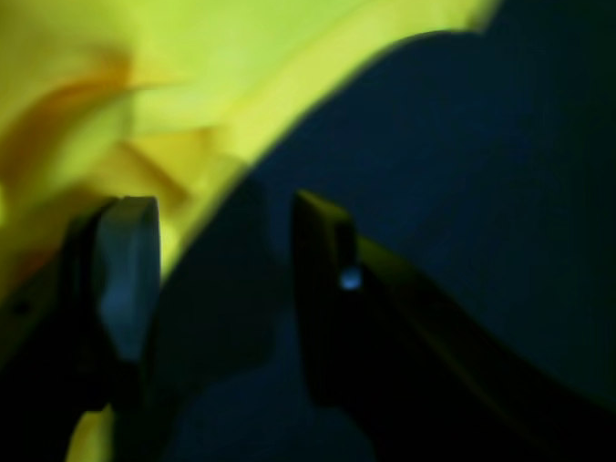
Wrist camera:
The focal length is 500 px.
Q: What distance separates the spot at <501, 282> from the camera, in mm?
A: ~258 mm
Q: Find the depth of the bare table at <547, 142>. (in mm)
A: ~259 mm
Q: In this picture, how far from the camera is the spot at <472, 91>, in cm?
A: ~22.3 cm
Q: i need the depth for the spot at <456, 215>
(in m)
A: ~0.229 m
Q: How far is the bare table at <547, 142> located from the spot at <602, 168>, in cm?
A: ~5.4 cm
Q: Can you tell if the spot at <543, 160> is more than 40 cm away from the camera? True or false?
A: false
